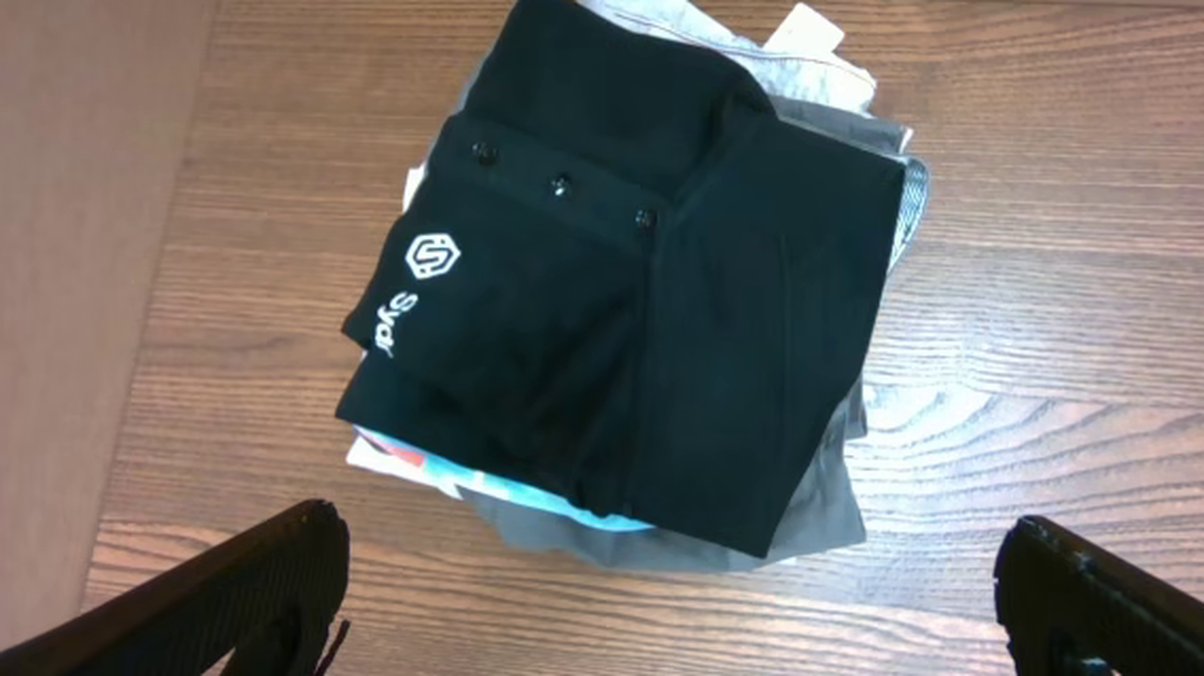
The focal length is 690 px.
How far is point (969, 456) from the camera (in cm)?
39.4
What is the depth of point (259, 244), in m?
0.458
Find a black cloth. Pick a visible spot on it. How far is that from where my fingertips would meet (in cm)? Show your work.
Where the fingertips would meet: at (669, 540), depth: about 9.5 cm
Black cloth: at (620, 361), depth: about 28.8 cm
Ahead = object depth - fingertip depth = 28.8 - 9.5 = 19.3 cm
Right of the fingertips: about -2.3 cm
Down from the fingertips: about -0.7 cm
Distance = sqrt(ahead^2 + right^2 + down^2) = sqrt(19.3^2 + (-2.3)^2 + (-0.7)^2) = 19.4 cm
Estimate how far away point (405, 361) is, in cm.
29.0
